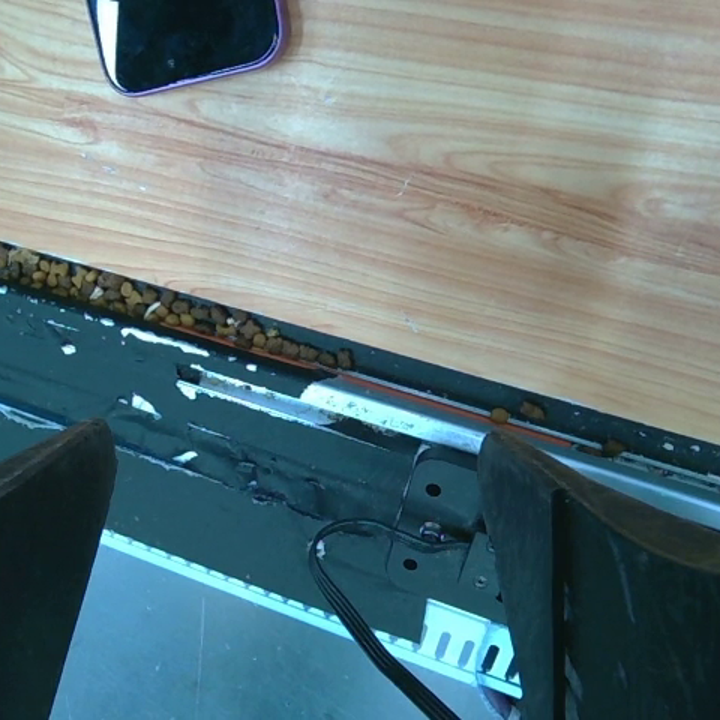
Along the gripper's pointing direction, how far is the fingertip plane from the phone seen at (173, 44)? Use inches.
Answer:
5.6 in
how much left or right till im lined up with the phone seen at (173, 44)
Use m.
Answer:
left: 0.045 m
